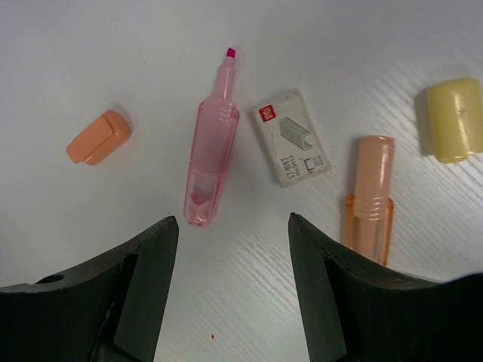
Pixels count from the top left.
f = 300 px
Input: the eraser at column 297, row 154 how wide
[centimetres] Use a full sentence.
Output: The real width of the eraser at column 297, row 154 is roughly 2.9 cm.
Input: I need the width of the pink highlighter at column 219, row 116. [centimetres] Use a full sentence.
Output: The breadth of the pink highlighter at column 219, row 116 is about 2.6 cm.
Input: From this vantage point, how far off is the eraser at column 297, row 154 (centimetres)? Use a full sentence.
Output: The eraser at column 297, row 154 sits 17.4 cm from the camera.
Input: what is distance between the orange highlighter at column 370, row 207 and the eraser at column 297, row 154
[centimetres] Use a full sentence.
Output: In the real scene, the orange highlighter at column 370, row 207 and the eraser at column 297, row 154 are separated by 5.2 cm, point to point.
